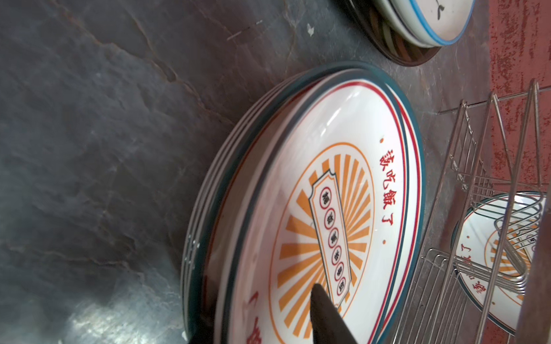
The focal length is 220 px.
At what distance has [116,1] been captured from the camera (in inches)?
3.28

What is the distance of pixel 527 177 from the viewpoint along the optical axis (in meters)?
0.492

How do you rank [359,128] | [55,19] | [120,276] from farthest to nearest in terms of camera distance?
1. [359,128]
2. [120,276]
3. [55,19]

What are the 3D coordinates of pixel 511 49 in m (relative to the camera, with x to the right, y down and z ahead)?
(0.408, -0.199, 0.390)

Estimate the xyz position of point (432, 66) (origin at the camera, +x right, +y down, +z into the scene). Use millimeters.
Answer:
(181, -114, 258)

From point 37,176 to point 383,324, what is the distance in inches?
9.20

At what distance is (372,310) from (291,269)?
110 millimetres

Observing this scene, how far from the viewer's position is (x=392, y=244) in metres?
0.187

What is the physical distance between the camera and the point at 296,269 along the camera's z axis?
4.53 inches

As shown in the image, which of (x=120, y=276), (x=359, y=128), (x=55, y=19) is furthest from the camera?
(x=359, y=128)

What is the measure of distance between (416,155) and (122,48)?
0.202m

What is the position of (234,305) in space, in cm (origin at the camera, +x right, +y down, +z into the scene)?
(-1.4, 4.3, 7.6)

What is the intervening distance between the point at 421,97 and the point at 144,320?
306 millimetres

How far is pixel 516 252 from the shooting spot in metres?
0.297

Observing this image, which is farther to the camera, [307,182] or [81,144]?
[307,182]

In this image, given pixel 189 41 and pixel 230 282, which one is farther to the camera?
pixel 189 41

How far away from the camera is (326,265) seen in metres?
0.137

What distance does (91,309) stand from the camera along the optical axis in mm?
91

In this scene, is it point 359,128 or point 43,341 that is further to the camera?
point 359,128

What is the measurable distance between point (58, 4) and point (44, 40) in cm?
1.3

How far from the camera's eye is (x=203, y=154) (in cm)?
11.1

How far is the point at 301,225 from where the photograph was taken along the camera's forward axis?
11.5 cm

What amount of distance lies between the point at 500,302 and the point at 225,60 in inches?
16.93
